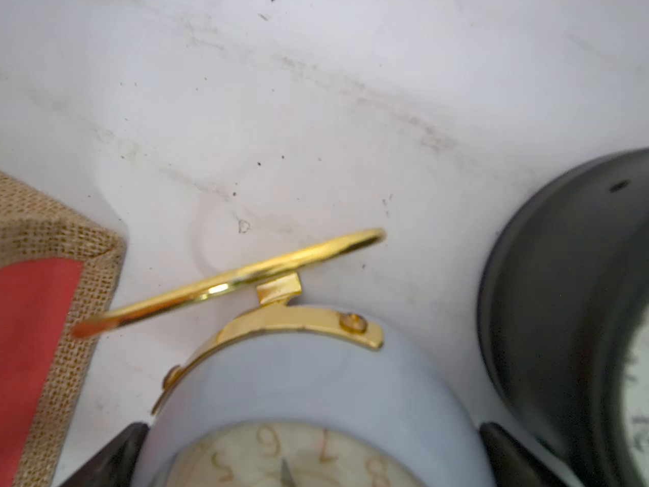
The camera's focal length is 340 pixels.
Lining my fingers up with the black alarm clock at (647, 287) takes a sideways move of 56 mm to the right.
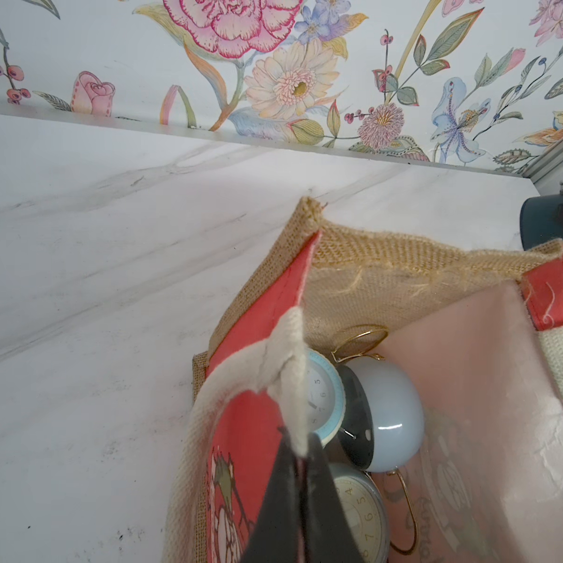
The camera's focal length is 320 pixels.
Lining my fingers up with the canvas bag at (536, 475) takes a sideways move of 131 mm to the right.
